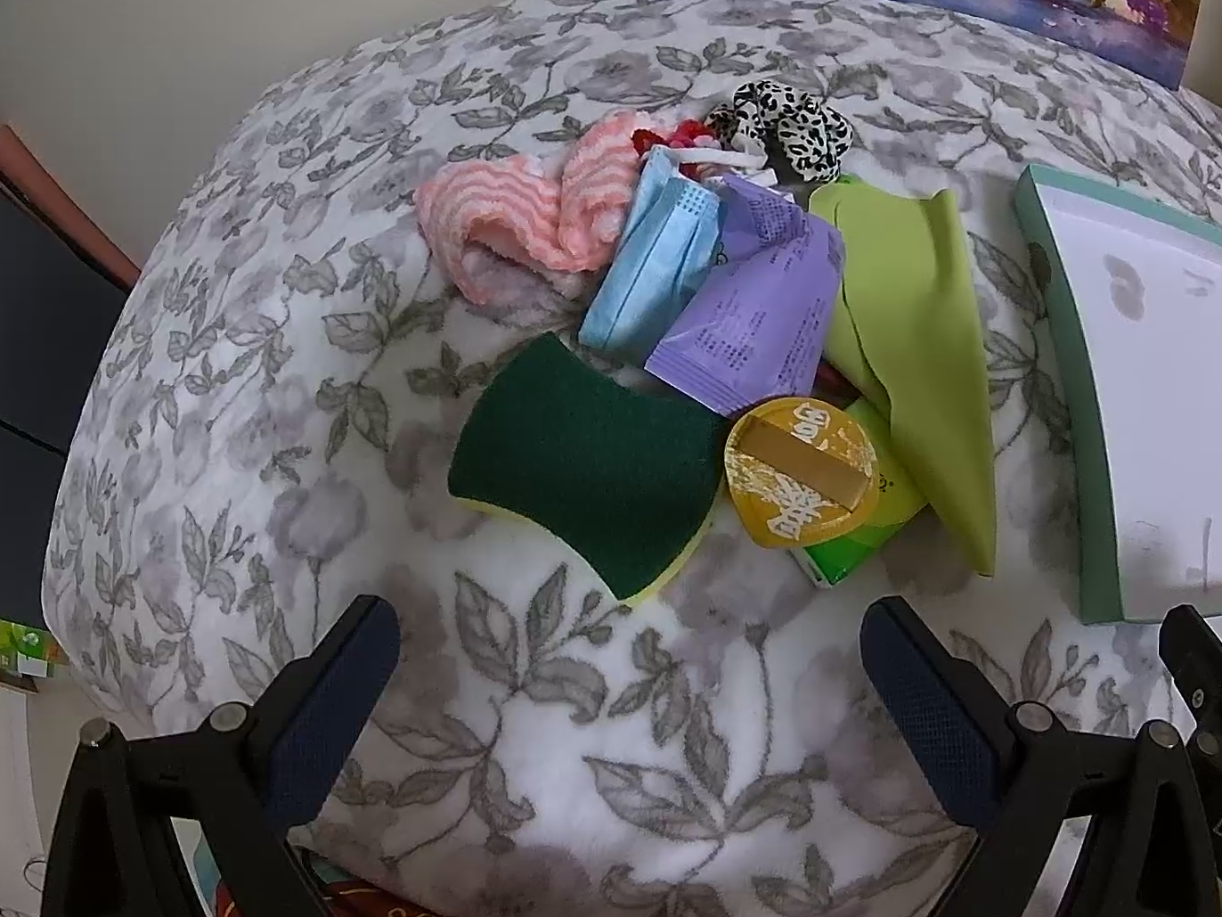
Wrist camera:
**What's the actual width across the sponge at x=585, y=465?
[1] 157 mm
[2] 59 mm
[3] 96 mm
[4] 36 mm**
2

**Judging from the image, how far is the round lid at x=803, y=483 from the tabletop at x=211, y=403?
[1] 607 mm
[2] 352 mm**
2

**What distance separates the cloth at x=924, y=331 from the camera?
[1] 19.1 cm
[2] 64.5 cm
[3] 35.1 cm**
1

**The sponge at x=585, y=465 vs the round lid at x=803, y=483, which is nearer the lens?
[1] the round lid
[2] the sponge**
1

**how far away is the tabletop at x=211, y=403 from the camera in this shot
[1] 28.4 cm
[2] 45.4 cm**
1

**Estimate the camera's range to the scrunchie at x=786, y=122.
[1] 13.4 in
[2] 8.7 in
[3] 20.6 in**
2

